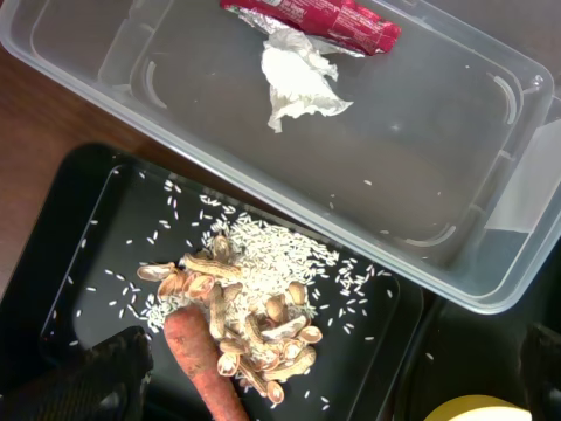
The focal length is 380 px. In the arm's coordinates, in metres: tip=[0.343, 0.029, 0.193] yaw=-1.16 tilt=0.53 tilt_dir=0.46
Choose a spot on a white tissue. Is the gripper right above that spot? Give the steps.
White tissue: at (296, 68)
Where the gripper would land: (343, 274)
Gap right in the image ≈ -0.033 m
Gap up in the image ≈ 0.143 m
Image right, in the arm's axes = (cos(yaw), sin(yaw)) = (cos(-1.16), sin(-1.16)) = (0.399, -0.917)
Image up, in the arm's axes = (-sin(yaw), cos(yaw)) = (0.917, 0.399)
Move = gap right × image right + gap up × image up = -0.033 × (0.399, -0.917) + 0.143 × (0.917, 0.399) = (0.118, 0.087) m
New position = tip + move = (0.343, 0.029) + (0.118, 0.087) = (0.461, 0.116) m
Distance to move = √(0.118² + 0.087²) = 0.147 m
Lined up (within 0.02 m)? 0.147 ≥ 0.02, so no
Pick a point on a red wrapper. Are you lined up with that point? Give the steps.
Red wrapper: at (334, 19)
Where the gripper would land: (343, 274)
Gap right in the image ≈ -0.008 m
Gap up in the image ≈ 0.198 m
Image right, in the arm's axes = (cos(yaw), sin(yaw)) = (cos(-1.16), sin(-1.16)) = (0.399, -0.917)
Image up, in the arm's axes = (-sin(yaw), cos(yaw)) = (0.917, 0.399)
Move = gap right × image right + gap up × image up = -0.008 × (0.399, -0.917) + 0.198 × (0.917, 0.399) = (0.178, 0.086) m
New position = tip + move = (0.343, 0.029) + (0.178, 0.086) = (0.521, 0.115) m
Distance to move = √(0.178² + 0.086²) = 0.198 m
Lined up (within 0.02 m)? 0.198 ≥ 0.02, so no
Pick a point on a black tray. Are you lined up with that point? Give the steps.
Black tray: at (106, 205)
Where the gripper would land: (343, 274)
Gap right in the image ≈ -0.190 m
Gap up in the image ≈ 0.052 m
Image right, in the arm's axes = (cos(yaw), sin(yaw)) = (cos(-1.16), sin(-1.16)) = (0.399, -0.917)
Image up, in the arm's axes = (-sin(yaw), cos(yaw)) = (0.917, 0.399)
Move = gap right × image right + gap up × image up = -0.190 × (0.399, -0.917) + 0.052 × (0.917, 0.399) = (-0.028, 0.195) m
New position = tip + move = (0.343, 0.029) + (-0.028, 0.195) = (0.315, 0.224) m
Distance to move = √((-0.028)² + 0.195²) = 0.197 m
Lined up (within 0.02 m)? 0.197 ≥ 0.02, so no
